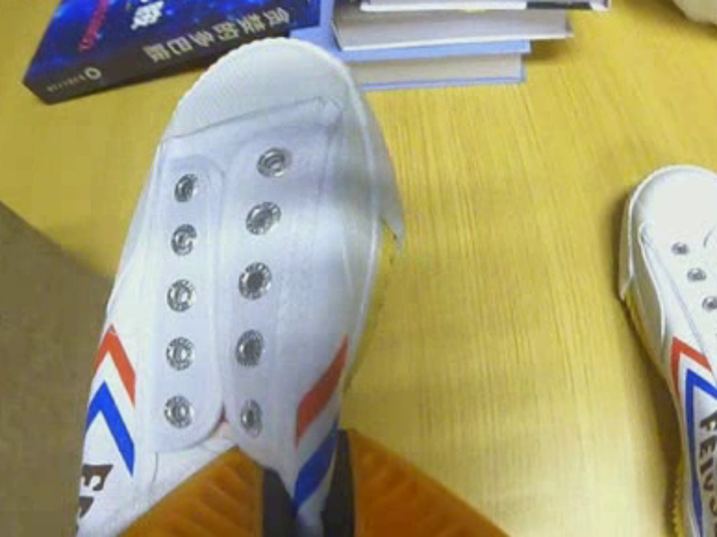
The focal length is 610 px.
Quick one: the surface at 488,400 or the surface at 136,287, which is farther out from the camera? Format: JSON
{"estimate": "surface at 488,400"}
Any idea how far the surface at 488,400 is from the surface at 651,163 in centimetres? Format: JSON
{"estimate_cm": 19.5}
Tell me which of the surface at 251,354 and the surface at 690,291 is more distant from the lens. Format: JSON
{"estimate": "surface at 690,291"}
